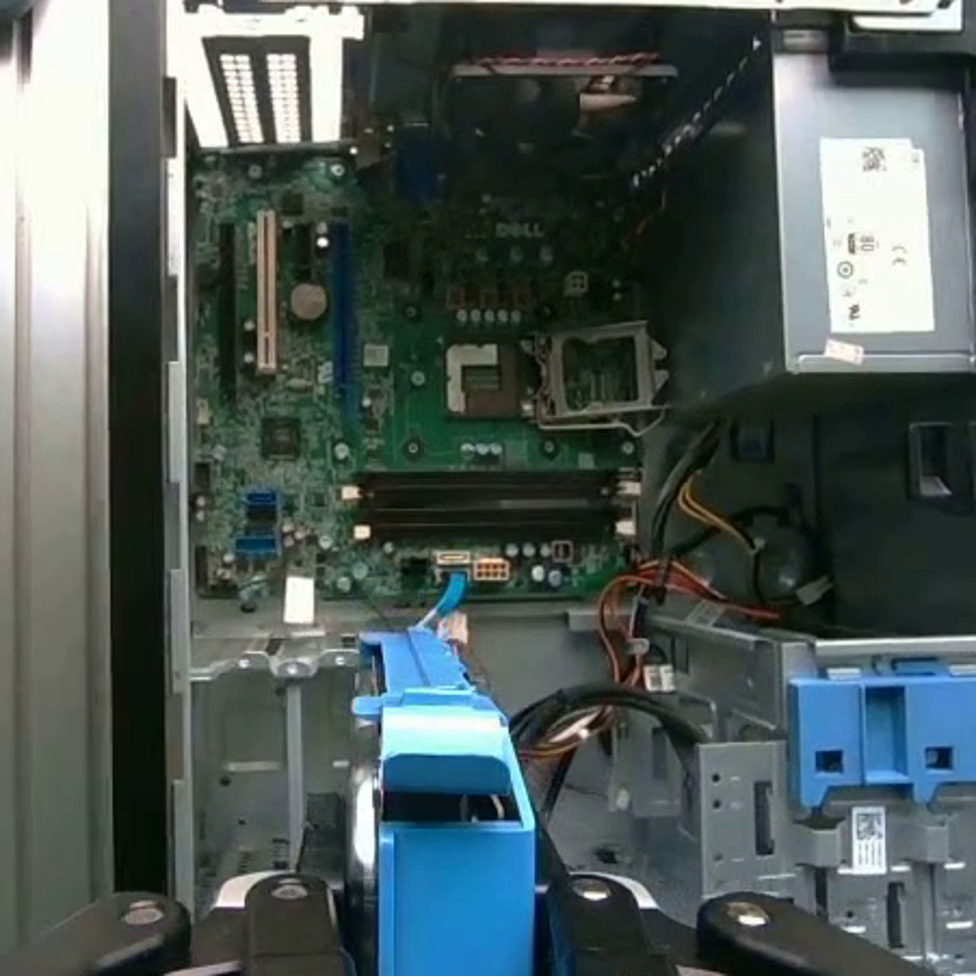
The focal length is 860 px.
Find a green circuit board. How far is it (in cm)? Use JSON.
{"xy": [364, 321], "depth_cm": 46.7}
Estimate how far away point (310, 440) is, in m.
0.46
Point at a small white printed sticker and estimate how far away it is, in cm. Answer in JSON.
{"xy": [871, 819], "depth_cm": 32.2}
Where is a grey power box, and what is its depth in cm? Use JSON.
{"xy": [816, 267], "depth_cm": 33.4}
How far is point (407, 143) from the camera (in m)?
0.43
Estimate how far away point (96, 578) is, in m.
0.47
